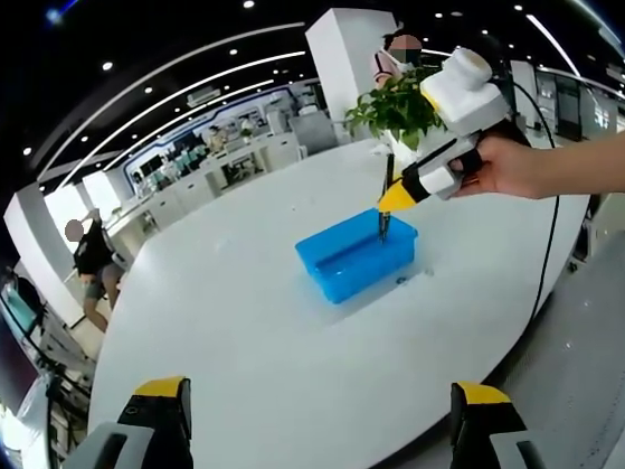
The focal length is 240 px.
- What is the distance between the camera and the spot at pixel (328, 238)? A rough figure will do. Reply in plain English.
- The spot at pixel (328, 238) sits 0.42 m from the camera.
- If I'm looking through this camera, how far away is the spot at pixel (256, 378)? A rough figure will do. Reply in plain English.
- By my estimate, the spot at pixel (256, 378) is 0.26 m from the camera.
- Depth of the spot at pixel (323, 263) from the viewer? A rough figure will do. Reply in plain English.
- The spot at pixel (323, 263) is at a depth of 0.41 m.
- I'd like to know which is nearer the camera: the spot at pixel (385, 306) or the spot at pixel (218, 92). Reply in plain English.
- Of the spot at pixel (385, 306) and the spot at pixel (218, 92), the one in front from the camera's view is the spot at pixel (385, 306).
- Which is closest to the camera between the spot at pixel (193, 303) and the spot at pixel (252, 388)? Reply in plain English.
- Between the spot at pixel (193, 303) and the spot at pixel (252, 388), the lens is nearest to the spot at pixel (252, 388).
